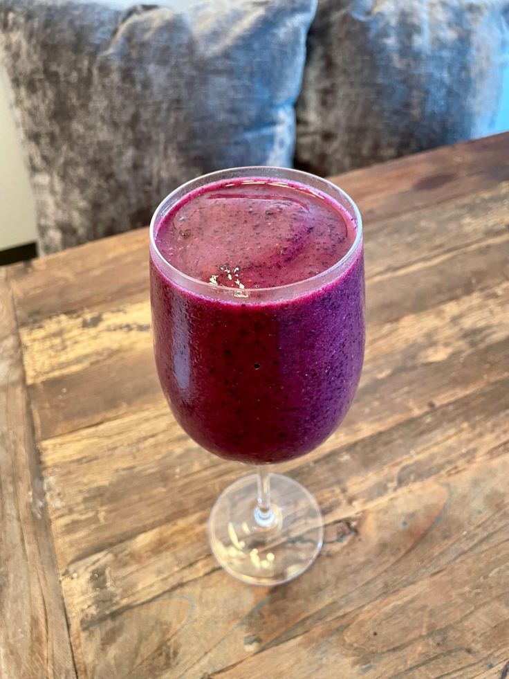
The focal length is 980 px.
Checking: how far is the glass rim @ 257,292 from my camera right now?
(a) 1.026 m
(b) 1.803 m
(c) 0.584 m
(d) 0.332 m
d
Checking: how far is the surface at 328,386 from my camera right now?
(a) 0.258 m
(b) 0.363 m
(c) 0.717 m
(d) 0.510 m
b
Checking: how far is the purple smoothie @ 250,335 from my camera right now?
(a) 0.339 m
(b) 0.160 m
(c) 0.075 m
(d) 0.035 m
a
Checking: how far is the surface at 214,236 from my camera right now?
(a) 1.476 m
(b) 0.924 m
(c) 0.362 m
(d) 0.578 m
c
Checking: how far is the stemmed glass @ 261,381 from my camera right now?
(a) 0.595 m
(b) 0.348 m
b
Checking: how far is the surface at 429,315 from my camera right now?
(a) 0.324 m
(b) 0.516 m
b
